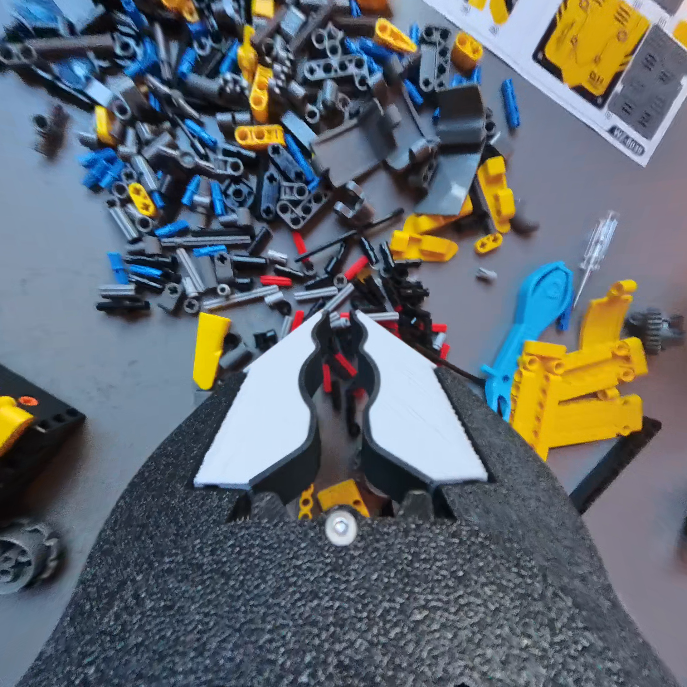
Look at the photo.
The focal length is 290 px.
- Estimate depth: the spot at (313, 339).
- The spot at (313, 339) sits 112 millimeters from the camera.
- Camera distance of the spot at (223, 68)?
- The camera depth at the spot at (223, 68) is 138 millimeters.
- Quick one: depth of the spot at (414, 152)?
- Relative to the camera, the spot at (414, 152) sits at a depth of 135 millimeters.
- What depth would a depth sensor at the camera report for the small grey pin near (339, 321)?
- The camera is separated from the small grey pin near (339, 321) by 157 millimeters.
- Say the depth of the spot at (535, 350).
- The spot at (535, 350) appears at a camera distance of 157 millimeters.
